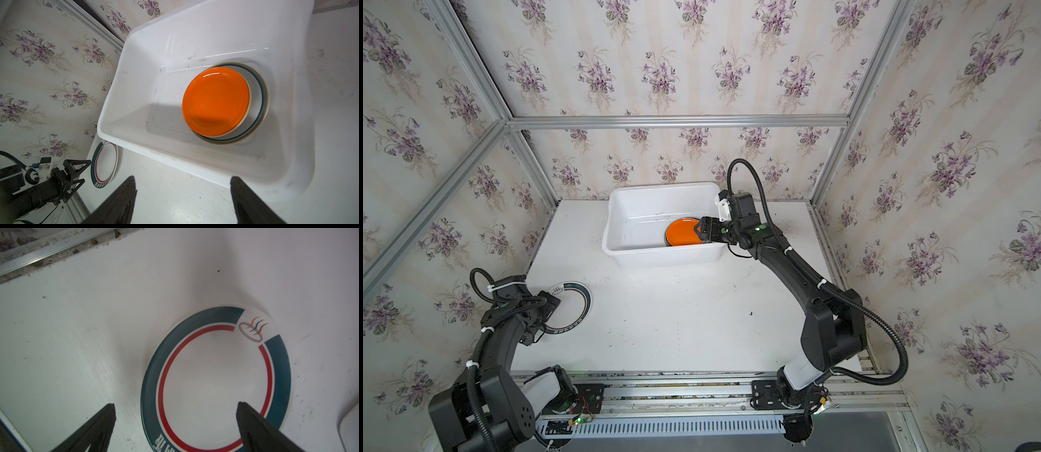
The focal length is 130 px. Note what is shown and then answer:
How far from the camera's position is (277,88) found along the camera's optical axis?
0.276 m

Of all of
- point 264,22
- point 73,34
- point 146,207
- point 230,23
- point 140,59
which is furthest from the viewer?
point 73,34

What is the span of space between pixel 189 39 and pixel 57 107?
24.68 inches

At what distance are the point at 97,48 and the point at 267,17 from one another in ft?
2.368

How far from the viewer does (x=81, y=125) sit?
63.0 cm

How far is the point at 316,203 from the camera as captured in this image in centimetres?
20.4

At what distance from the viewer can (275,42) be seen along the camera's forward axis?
0.965 feet

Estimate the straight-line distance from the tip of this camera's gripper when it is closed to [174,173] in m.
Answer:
0.279

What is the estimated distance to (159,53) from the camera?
434 mm

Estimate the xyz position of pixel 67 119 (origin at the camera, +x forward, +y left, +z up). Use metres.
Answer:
(0.585, 0.526, -0.033)

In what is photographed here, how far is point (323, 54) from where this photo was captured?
0.825ft

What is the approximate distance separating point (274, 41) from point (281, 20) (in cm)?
5.4

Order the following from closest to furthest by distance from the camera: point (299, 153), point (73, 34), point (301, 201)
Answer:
point (299, 153) → point (301, 201) → point (73, 34)

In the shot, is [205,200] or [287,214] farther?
[205,200]

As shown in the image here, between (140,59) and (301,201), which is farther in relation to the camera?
(140,59)

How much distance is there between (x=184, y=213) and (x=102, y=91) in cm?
66.6

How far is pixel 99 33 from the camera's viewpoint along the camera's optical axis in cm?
63.0

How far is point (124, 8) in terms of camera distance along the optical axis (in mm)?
516

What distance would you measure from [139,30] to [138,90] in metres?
0.168

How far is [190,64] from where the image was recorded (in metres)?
0.420

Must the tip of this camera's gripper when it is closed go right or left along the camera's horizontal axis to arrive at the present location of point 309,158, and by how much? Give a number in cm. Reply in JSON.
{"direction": "right", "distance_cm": 12.4}

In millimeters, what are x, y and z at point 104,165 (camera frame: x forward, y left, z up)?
(520, 313, -209)

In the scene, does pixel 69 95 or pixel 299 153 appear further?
pixel 69 95

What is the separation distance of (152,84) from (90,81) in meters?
0.393

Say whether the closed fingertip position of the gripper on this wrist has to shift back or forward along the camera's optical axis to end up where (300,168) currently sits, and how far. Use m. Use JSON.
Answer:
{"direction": "forward", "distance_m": 0.026}

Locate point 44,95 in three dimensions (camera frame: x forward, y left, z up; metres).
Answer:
(0.517, 0.558, 0.063)

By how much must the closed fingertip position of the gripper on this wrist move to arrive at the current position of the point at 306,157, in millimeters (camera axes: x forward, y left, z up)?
(27, -121, 9)
